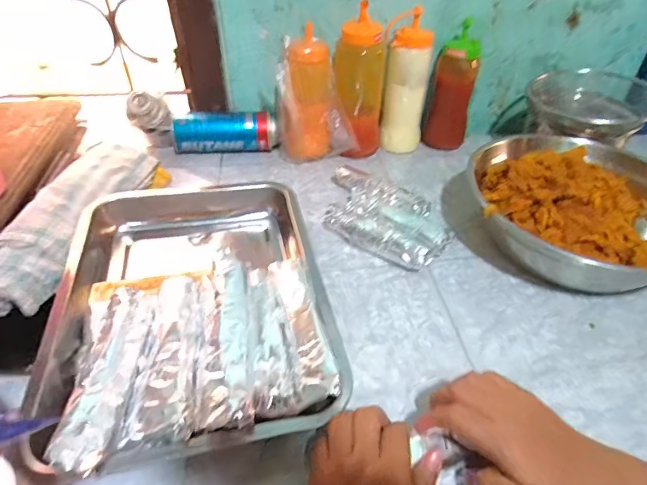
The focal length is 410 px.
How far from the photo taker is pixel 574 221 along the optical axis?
1.516 feet

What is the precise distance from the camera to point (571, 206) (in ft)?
1.548

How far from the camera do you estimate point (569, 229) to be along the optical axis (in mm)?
461

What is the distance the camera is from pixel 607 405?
15.05 inches

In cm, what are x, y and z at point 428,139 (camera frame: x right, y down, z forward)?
(19.7, -19.3, 76.9)

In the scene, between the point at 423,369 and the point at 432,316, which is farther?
the point at 432,316

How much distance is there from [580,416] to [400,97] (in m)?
0.512

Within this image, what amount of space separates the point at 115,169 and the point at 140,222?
0.269ft

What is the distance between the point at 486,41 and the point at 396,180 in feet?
0.947

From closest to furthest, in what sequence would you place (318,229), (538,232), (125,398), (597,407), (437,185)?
(125,398), (597,407), (538,232), (318,229), (437,185)

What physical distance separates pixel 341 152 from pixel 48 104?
457 mm

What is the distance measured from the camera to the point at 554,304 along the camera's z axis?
47.7cm

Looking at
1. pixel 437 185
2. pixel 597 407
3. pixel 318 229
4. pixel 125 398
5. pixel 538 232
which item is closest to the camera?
pixel 125 398

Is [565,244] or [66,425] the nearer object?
[66,425]

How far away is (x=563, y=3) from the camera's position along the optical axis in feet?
2.205

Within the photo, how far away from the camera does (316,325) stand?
369mm

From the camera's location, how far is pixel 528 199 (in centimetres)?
48.5

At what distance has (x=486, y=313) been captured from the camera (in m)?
0.464

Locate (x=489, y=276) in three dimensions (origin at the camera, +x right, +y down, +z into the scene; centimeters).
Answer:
(20.8, 4.3, 51.0)

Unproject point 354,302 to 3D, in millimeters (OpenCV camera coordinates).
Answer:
(36, 69, 474)

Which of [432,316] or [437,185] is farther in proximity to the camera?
[437,185]

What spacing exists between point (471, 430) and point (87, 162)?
0.541 meters

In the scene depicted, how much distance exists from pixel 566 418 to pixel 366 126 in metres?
0.503
